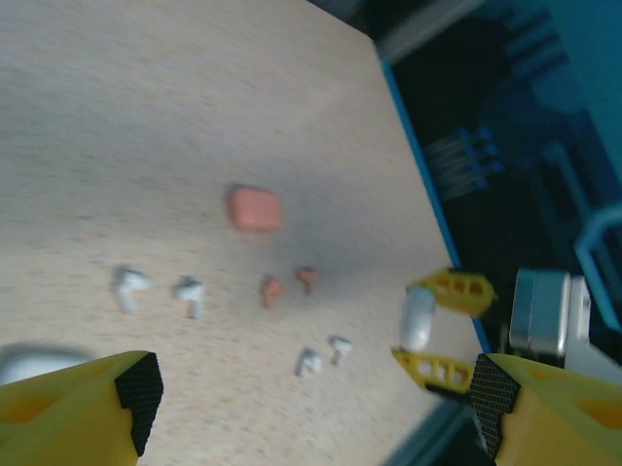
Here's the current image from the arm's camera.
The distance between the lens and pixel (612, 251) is 25.4 inches.
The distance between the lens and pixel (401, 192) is 27.4 inches.
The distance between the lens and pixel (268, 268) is 15.9 inches.
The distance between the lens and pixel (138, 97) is 13.9 inches.
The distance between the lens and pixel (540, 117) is 27.4 inches.
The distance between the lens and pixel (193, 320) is 12.7 inches.
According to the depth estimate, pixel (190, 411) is 11.7 inches from the camera.
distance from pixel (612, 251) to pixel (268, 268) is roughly 24.1 inches
